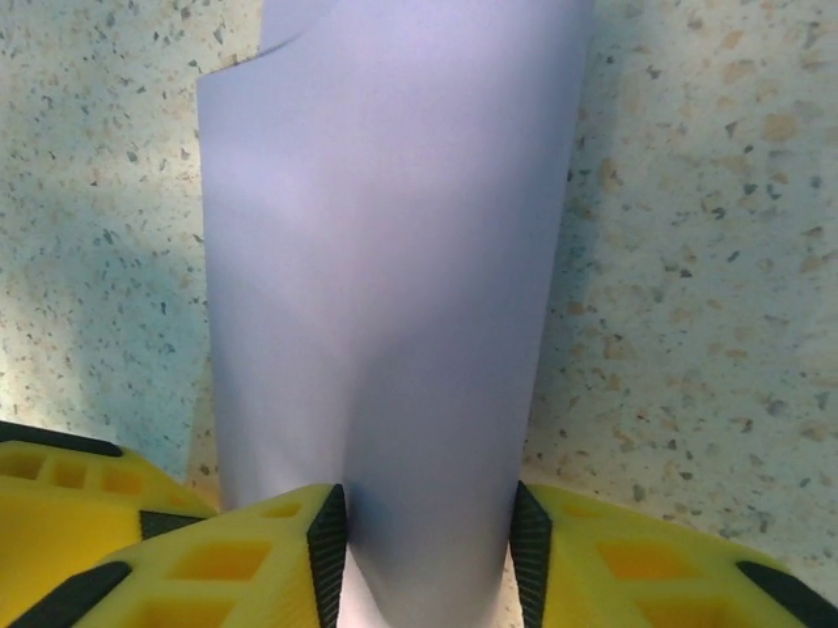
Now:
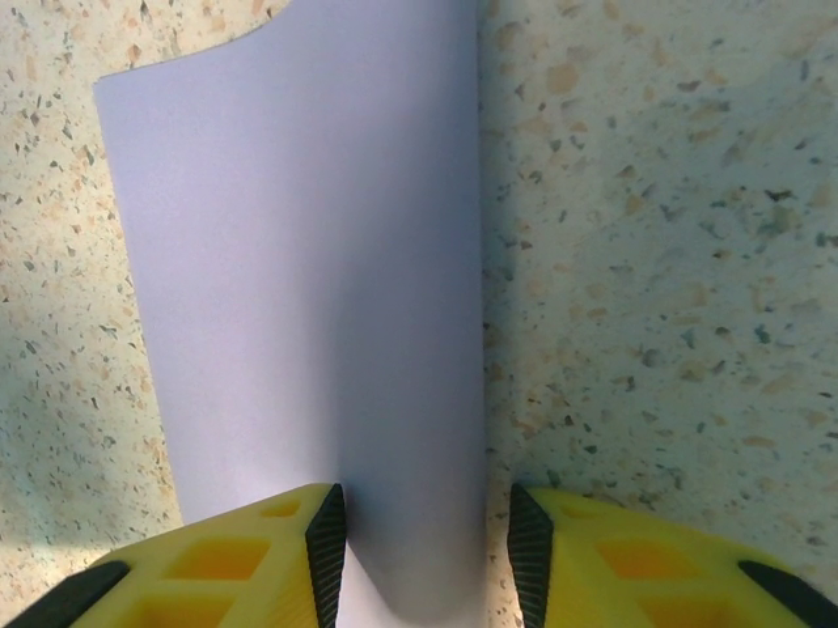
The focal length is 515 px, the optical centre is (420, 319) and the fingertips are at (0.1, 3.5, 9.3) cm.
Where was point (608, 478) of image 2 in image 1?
[694, 505]
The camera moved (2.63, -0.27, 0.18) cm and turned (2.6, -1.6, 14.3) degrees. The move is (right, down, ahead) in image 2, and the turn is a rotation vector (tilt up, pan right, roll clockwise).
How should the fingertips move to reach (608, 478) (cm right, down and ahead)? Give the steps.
In image 1: (694, 505)
Lens distortion: small
With the camera's turn undone = (694, 505) rotated by (-2.6, 1.6, -14.3) degrees = (759, 457)
Parallax in x = 759 - 608 = 151 px
Pixels from centre = 759 - 420 = 339 px
Depth = (focal length * move right - pixels from centre * move ahead) / parallax = (515 * 2.63 - 339 * 0.18) / 151 = (1354.45 - 61.02) / 151 = 1293.43 / 151 = 8.6 cm
Right of the camera = (x - centre x) * depth / focal length = (608 - 420) * 8.6 / 515 = 3.1 cm
Down from the camera = (y - centre y) * depth / focal length = (478 - 319) * 8.6 / 515 = 2.7 cm
Offset = (right, down, depth) - fingertips = (3.1, 2.7, 8.6) - (0.1, 3.5, 9.3) = (3.0, -0.8, -0.7) cm
Would closing now pinch that exact spot? maybe
